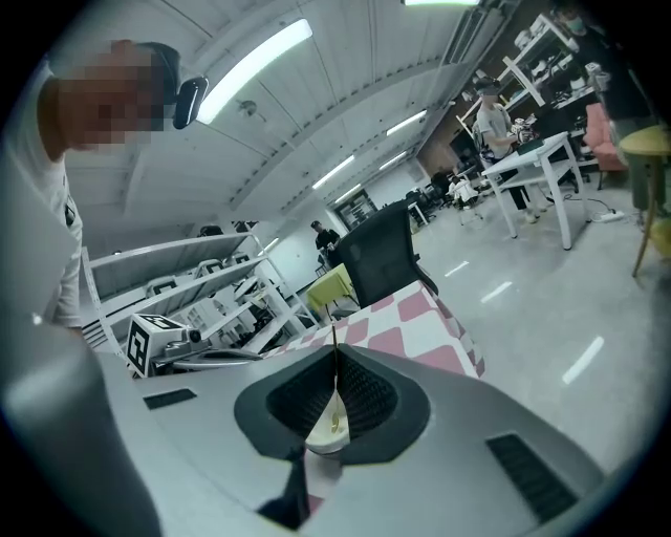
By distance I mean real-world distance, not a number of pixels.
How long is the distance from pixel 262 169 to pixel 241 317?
152.48 inches

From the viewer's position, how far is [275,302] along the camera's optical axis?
246.3cm

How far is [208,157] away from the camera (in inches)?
59.43

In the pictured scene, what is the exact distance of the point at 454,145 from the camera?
321.4 cm

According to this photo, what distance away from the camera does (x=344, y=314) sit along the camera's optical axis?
96.0cm

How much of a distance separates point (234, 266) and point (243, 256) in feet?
1.713

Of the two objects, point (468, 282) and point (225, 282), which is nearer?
point (468, 282)

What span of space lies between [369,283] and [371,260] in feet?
0.326

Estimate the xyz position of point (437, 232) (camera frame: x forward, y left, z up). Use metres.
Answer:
(3.199, -2.313, 0.817)

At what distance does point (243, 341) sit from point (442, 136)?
7002mm

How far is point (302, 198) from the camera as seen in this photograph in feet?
14.248

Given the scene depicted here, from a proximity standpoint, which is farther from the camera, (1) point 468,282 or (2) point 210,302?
(2) point 210,302

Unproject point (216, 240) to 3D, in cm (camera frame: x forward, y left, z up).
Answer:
(159.7, 140.4, 32.5)

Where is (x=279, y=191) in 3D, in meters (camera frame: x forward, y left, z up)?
(3.517, 1.372, 1.870)

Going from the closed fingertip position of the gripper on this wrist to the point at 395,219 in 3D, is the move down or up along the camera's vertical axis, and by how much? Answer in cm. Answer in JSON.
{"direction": "up", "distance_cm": 27.8}

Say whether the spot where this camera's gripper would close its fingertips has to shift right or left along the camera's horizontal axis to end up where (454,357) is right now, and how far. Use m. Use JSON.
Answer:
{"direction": "right", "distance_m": 0.154}

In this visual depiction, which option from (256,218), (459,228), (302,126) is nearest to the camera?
(302,126)

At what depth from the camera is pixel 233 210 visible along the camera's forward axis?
273.2 centimetres

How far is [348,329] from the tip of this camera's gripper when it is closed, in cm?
30.9

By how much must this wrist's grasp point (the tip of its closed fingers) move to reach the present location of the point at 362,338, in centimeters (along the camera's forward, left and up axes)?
(22.0, -6.4, -9.9)

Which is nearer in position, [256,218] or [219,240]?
[219,240]

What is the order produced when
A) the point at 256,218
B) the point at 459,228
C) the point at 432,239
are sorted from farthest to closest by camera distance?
the point at 256,218, the point at 432,239, the point at 459,228

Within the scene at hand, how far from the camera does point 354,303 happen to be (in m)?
2.741

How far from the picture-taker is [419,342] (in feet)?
0.706

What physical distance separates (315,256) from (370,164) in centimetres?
350.4

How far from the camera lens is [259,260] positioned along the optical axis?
2066mm

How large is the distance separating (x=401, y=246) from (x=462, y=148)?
5033mm
